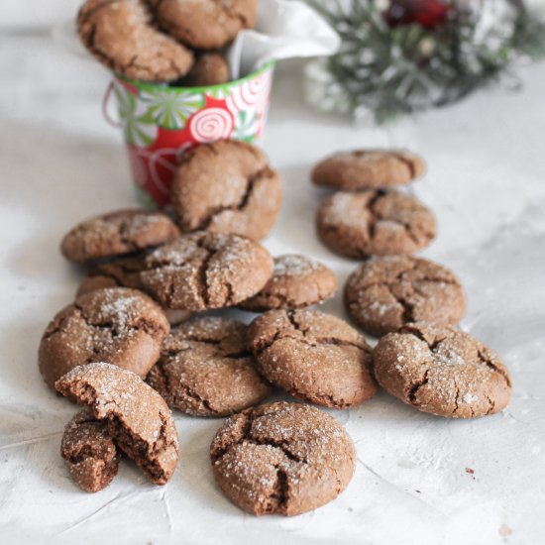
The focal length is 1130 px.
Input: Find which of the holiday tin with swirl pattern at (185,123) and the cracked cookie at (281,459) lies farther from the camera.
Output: holiday tin with swirl pattern
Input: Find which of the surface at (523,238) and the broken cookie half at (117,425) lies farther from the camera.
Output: surface at (523,238)
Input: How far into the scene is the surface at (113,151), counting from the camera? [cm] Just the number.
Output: 73
